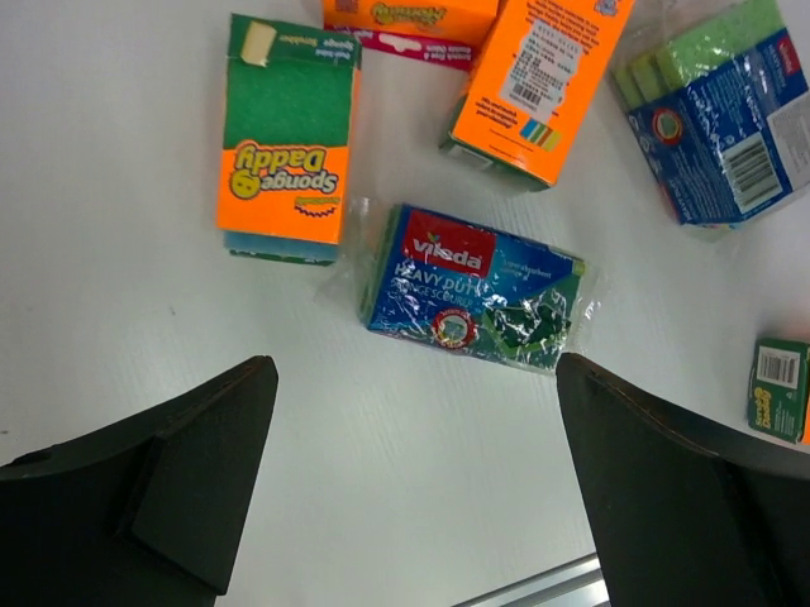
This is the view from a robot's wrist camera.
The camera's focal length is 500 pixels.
With the gripper opened to 9 cm, will the orange-and-green Sponge Daddy box fit between the fingers?
1) Yes
2) No
1

What is the longest dimension of the orange-and-green Sponge Daddy box?
1) 6.1 cm
2) 13.3 cm
2

What's the 3D distance the blue Vileda pack at pixel (471, 288) to the orange-and-green Sponge Daddy box at pixel (285, 139)?
1) 6.0 cm
2) 2.8 cm
3) 13.2 cm
3

Depth estimate for the orange-and-green Sponge Daddy box, please.
1) 27.2 cm
2) 14.0 cm
3) 53.0 cm
1

